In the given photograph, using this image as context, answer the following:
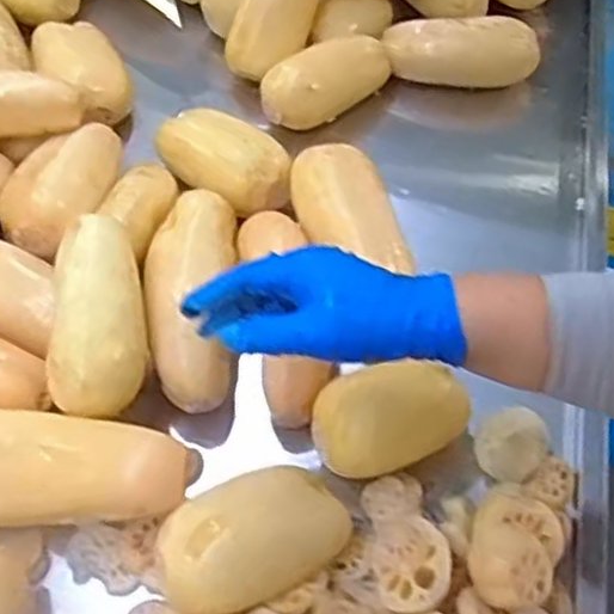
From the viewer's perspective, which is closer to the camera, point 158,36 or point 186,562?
point 186,562

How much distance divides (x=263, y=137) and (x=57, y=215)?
7.62 inches

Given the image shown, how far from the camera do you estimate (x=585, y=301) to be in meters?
0.458

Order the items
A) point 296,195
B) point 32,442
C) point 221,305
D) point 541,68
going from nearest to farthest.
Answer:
point 221,305, point 32,442, point 296,195, point 541,68

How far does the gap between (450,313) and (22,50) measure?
1.978ft

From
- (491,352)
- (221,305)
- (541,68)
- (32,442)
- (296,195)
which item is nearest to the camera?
(491,352)

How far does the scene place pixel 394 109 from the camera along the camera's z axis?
0.907 m

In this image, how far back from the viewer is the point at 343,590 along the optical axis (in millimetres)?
572

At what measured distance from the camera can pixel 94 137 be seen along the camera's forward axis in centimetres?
76.8

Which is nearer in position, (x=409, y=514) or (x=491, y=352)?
(x=491, y=352)

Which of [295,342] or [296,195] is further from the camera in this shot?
[296,195]

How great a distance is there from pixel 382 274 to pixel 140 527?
26.3 centimetres

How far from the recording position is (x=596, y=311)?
0.454 metres

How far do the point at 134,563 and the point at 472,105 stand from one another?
583mm

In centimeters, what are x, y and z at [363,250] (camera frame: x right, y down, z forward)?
(4.8, -4.8, 69.3)

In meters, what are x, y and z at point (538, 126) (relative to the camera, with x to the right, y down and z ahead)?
(0.260, -0.204, 0.906)

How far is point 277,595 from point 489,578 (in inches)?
5.36

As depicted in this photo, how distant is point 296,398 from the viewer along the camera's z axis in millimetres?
650

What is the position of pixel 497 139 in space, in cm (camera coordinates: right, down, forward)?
(21.5, -18.9, 91.3)

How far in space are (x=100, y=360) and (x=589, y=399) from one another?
33.3cm

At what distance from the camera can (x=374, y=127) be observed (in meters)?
0.897

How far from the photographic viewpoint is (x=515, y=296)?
46.5 centimetres

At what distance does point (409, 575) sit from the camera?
56.0cm
